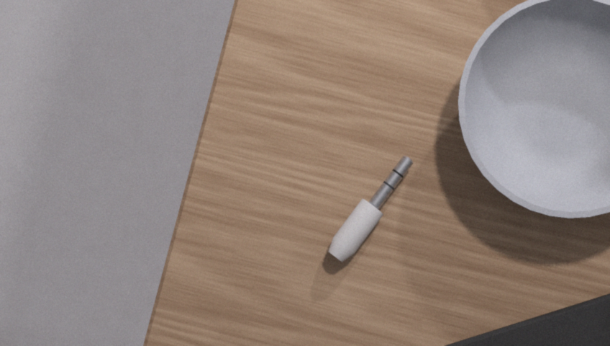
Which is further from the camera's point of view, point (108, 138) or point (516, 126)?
point (108, 138)

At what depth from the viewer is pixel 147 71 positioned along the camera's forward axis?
61.68 inches

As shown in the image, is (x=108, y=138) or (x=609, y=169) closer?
(x=609, y=169)

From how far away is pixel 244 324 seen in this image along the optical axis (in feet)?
2.521

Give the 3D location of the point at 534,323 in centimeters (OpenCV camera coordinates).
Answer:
(11.3, 7.4, 75.8)

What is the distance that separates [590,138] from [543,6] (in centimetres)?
7.1

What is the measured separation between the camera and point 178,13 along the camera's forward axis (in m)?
1.570

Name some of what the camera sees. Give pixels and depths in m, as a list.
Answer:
- plug (366, 215): 0.758 m

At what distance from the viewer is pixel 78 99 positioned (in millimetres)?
1565

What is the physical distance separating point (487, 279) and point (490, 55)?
0.111 metres

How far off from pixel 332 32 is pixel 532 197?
0.131 m

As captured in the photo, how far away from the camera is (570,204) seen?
0.748 m

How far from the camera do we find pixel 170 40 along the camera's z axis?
1.568 metres

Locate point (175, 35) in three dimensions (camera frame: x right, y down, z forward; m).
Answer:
(-0.132, -0.140, 1.569)

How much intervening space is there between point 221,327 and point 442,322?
0.110 meters

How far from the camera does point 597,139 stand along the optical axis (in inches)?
30.28

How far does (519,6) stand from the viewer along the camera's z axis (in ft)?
2.445
